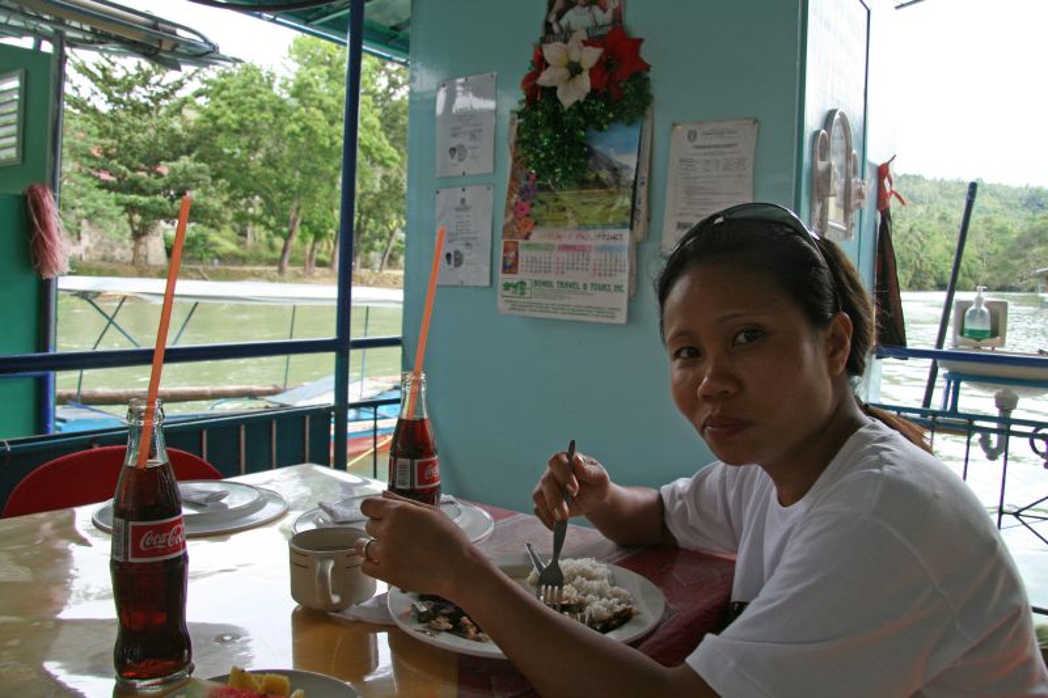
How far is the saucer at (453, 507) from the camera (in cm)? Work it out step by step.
Edges: (300, 514), (494, 524)
Real span ≈ 36.9 cm
Span in pixels = √((494 − 300)² + (524 − 514)²) = 194 px
Focal length ≈ 730 px
Depth = focal length × real span / span in pixels = 730 × 36.9 / 194 = 138.9 cm
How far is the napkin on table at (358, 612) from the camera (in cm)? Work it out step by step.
Edges: (329, 614), (387, 602)
Real span ≈ 8.2 cm
Span in pixels = √((387 − 329)² + (614 − 602)²) = 59 px
Depth = focal length × real span / span in pixels = 730 × 8.2 / 59 = 101.5 cm
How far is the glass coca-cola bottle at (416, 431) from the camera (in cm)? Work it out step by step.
Edges: (411, 372), (411, 499)
Real span ≈ 20.1 cm
Span in pixels = 499 − 372 = 127 px
Depth = focal length × real span / span in pixels = 730 × 20.1 / 127 = 115.5 cm
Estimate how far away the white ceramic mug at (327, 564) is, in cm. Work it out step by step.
Edges: (290, 583), (377, 583)
Real span ≈ 11.6 cm
Span in pixels = 377 − 290 = 87 px
Depth = focal length × real span / span in pixels = 730 × 11.6 / 87 = 97.3 cm
